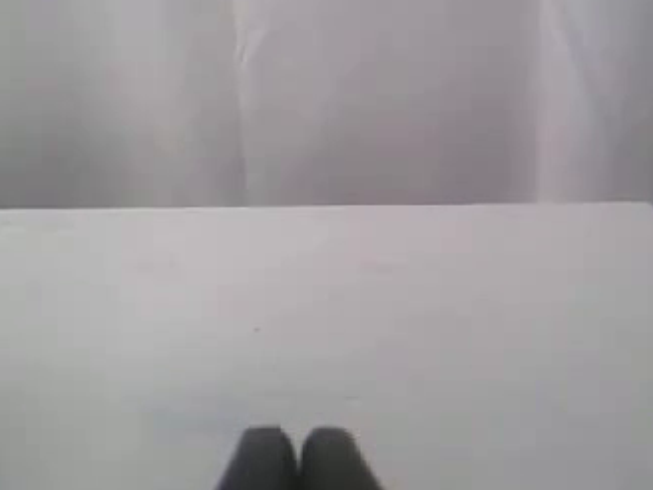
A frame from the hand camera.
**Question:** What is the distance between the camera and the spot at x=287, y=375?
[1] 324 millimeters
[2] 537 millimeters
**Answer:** 2

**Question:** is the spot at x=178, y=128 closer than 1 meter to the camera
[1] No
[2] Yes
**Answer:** 2

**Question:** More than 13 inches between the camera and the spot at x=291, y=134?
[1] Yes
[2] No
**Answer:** 1

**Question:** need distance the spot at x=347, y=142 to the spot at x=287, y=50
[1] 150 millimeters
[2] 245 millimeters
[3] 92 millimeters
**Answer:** 3

